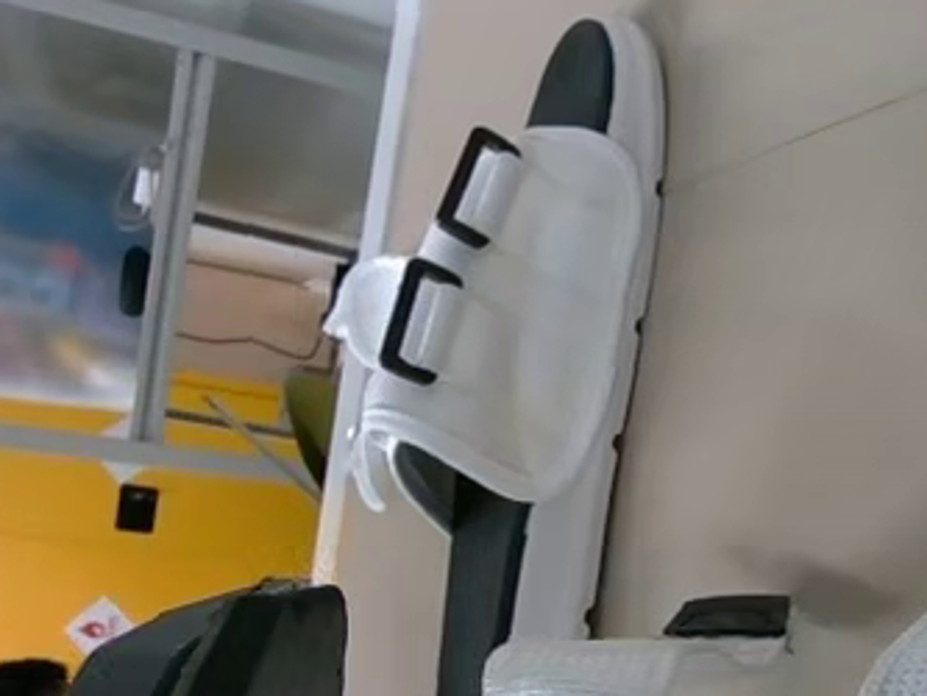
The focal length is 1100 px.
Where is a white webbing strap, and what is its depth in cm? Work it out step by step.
Position in the image: (488, 335)
Edge pixels: (451, 467), (508, 146)
Apparent size = √((508 - 451)² + (467 - 146)²) = 326 px
Real size ≈ 9.2 cm
Depth = focal length · real size / apparent size = 1100 · 9.2 / 326 = 31.0 cm
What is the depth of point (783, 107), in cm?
25.1
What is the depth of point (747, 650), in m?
0.20
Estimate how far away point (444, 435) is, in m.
0.29
